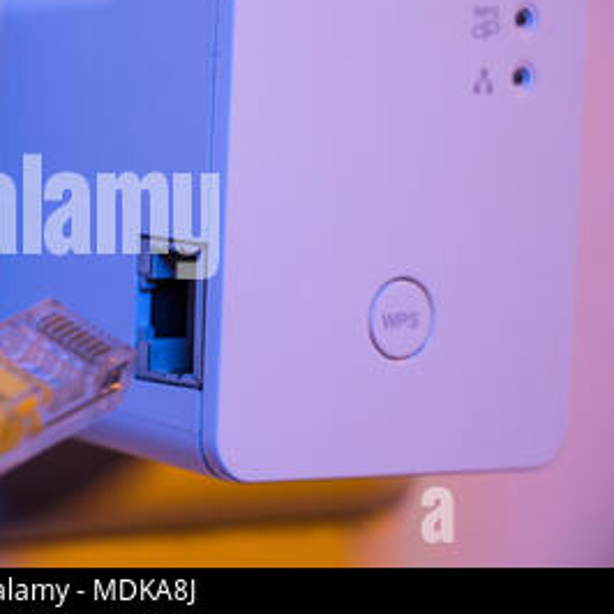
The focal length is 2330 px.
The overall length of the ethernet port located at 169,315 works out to 1.3 centimeters.
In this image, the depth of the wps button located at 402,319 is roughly 22.0 centimeters.
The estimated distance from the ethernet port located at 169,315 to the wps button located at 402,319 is 2.3 centimeters.
